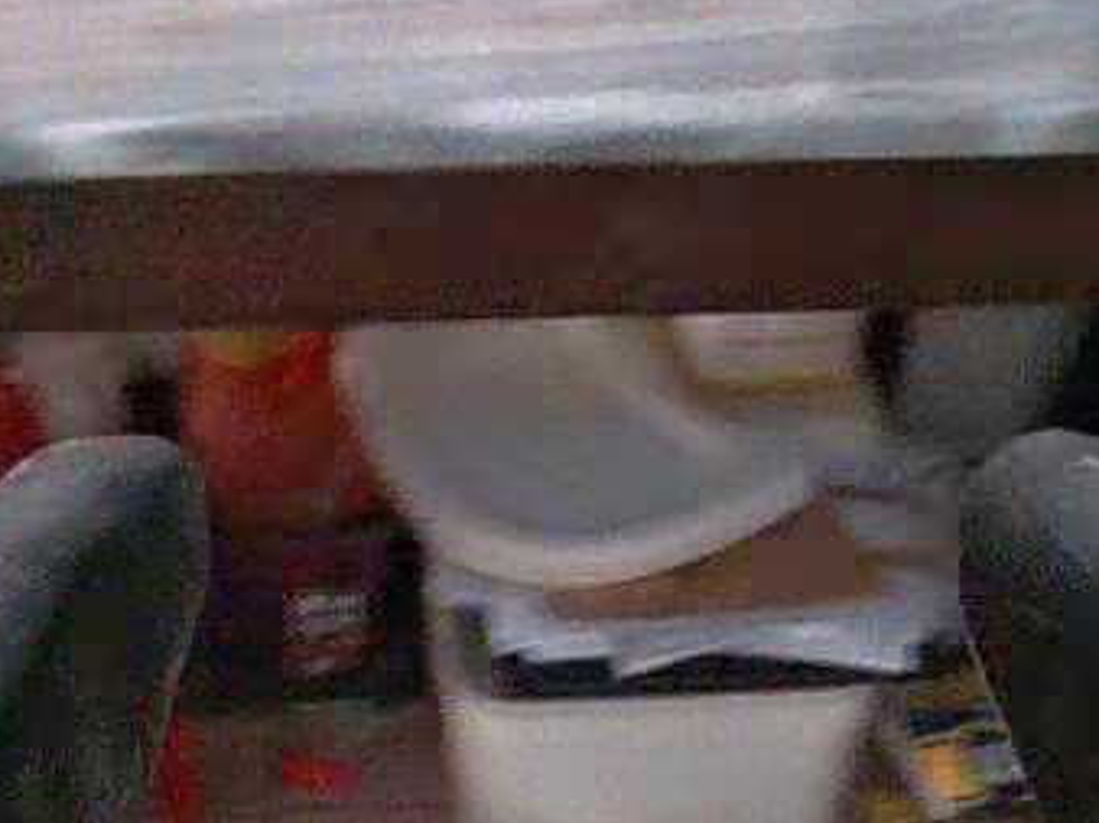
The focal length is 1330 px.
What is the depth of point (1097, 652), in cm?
8.0
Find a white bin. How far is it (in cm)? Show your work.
Pixel: (703, 779)
Edges: (447, 736), (838, 804)
Size in the image = √((838 - 447)² + (804 - 736)²) = 397 px
True size ≈ 30.0 cm
Distance from the camera = focal length · true size / size in the image = 1330 · 30.0 / 397 = 100.5 cm
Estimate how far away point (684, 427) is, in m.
1.006
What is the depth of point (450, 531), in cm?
93.0
